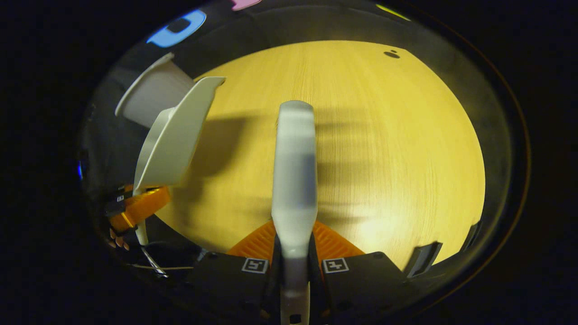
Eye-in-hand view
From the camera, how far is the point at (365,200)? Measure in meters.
Approximately 0.168 m
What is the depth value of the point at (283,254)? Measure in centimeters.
Approximately 9.0 cm
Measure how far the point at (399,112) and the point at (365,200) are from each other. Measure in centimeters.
Approximately 18.3 cm
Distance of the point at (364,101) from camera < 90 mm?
Nope
